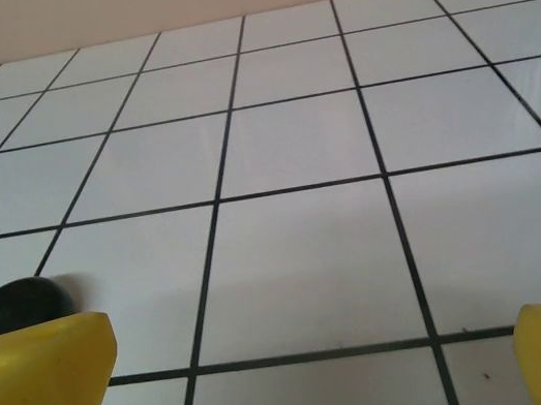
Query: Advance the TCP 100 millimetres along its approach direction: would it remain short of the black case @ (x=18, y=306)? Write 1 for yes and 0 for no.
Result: 0
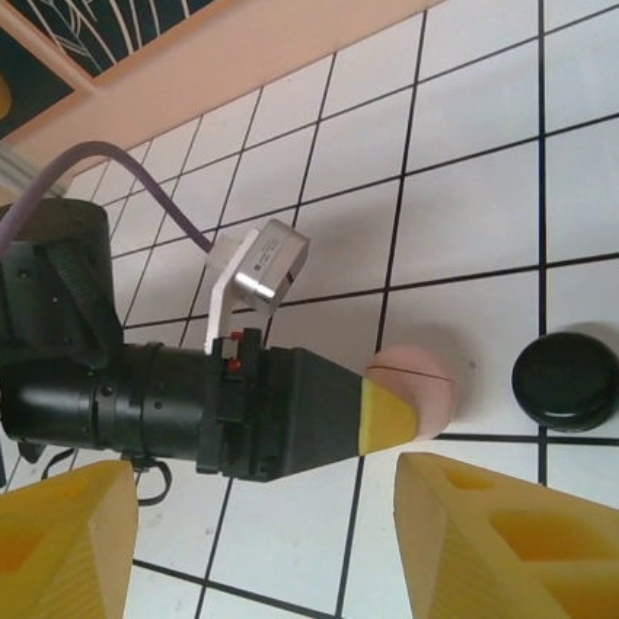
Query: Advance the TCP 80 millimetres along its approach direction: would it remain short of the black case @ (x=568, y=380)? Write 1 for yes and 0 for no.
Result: 1
